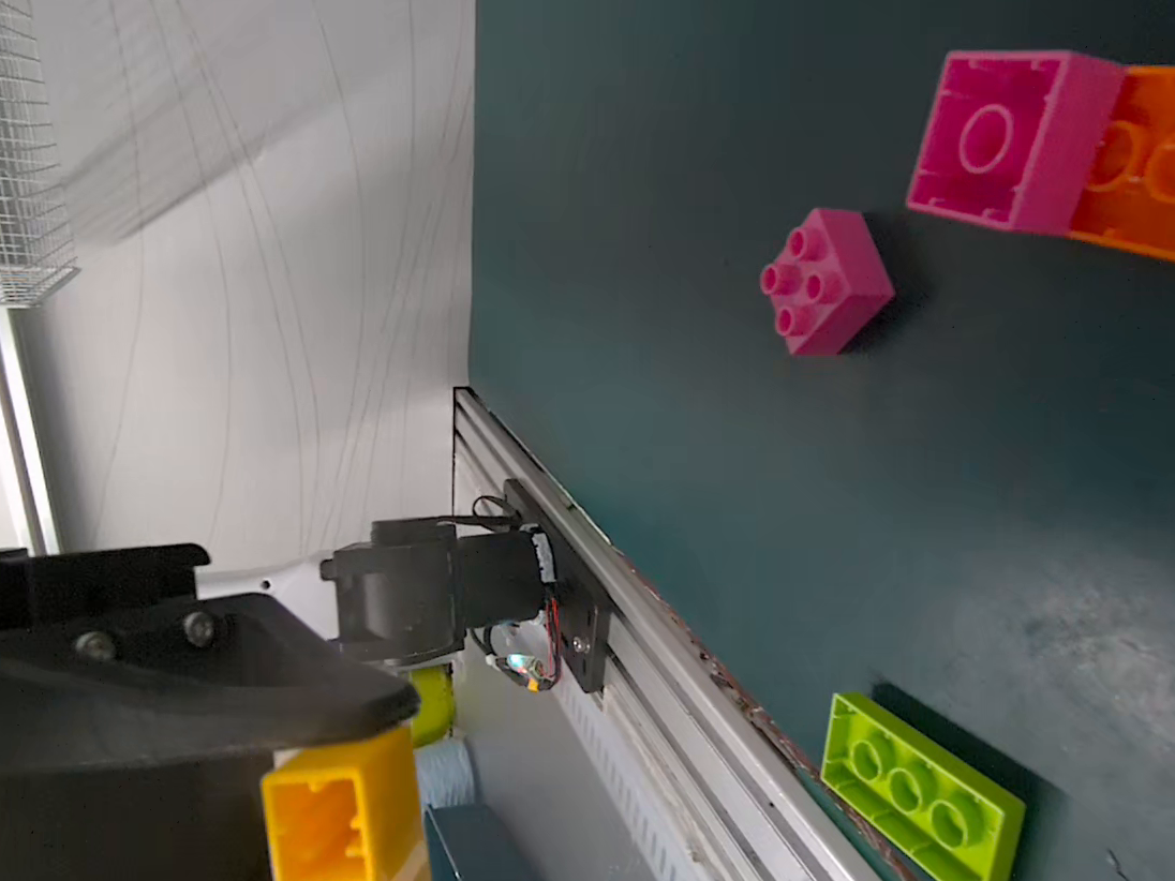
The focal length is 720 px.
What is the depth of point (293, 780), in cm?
10.4
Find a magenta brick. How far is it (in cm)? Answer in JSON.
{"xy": [1017, 122], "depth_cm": 15.9}
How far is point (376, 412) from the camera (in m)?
0.726
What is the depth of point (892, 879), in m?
0.244
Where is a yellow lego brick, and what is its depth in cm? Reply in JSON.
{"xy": [339, 796], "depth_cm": 10.6}
